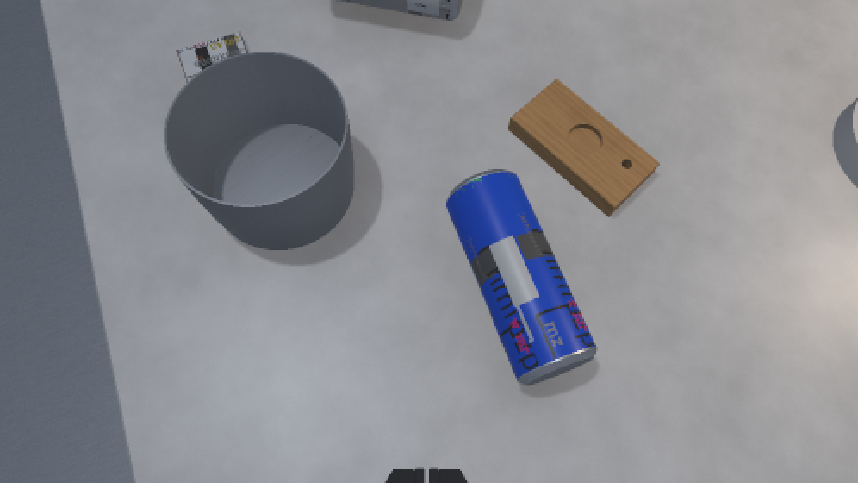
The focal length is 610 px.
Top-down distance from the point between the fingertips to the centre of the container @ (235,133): 23 centimeters
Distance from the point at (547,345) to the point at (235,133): 27 centimeters
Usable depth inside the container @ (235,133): 8 centimeters
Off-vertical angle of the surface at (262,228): 2°
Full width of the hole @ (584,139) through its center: 3 centimeters
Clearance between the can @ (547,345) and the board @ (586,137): 4 centimeters
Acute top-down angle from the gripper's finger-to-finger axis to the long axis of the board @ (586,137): 45°
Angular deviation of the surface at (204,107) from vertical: 2°
